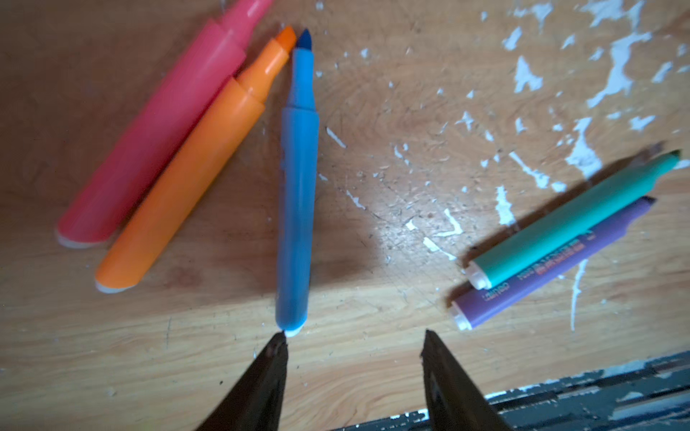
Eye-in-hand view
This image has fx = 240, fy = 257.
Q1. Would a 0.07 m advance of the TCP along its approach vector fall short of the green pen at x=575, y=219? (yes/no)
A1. No

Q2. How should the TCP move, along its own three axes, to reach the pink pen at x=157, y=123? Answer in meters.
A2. Left 0.069 m; up 0.074 m; forward 0.031 m

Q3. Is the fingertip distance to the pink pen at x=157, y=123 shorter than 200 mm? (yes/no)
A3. Yes

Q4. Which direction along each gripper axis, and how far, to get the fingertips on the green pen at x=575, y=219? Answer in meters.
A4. Right 0.117 m; up 0.026 m; forward 0.045 m

